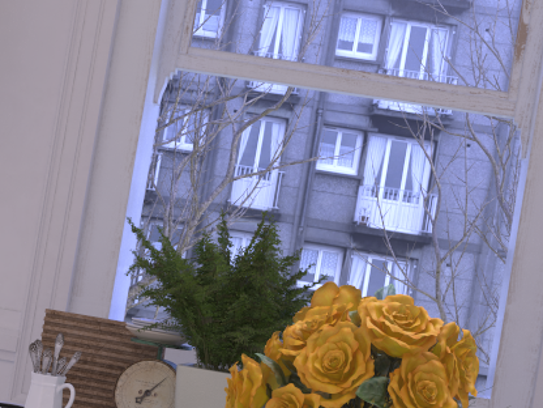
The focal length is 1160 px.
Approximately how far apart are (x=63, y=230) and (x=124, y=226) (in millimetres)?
162

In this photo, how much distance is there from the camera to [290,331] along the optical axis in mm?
1083

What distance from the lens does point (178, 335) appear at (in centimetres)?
254

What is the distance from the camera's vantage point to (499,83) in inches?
124

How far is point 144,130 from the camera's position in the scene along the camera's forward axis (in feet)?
10.4

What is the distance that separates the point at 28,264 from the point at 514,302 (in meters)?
1.28

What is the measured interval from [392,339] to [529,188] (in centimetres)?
210

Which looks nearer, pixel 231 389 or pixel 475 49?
pixel 231 389

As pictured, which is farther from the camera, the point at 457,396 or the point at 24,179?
the point at 24,179

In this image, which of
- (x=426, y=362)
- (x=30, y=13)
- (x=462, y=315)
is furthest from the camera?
(x=462, y=315)

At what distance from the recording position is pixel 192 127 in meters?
6.48

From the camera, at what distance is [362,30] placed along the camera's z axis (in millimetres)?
3193

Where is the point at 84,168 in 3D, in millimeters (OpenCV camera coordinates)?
(-495, -93, 3074)

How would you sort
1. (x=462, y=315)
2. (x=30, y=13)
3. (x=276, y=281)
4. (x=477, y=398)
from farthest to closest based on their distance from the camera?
(x=462, y=315) → (x=30, y=13) → (x=477, y=398) → (x=276, y=281)

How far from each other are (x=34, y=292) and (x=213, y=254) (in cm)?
89

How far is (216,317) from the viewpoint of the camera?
2.41 m

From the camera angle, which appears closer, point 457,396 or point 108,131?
point 457,396

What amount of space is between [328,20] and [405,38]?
216mm

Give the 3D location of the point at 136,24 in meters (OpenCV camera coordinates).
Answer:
(-0.36, -0.48, 3.14)

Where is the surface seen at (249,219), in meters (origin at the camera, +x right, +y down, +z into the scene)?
(-0.12, 0.09, 6.40)

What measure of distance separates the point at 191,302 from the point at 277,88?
4.14 meters

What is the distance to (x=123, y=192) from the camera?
309cm

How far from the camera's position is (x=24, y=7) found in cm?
314
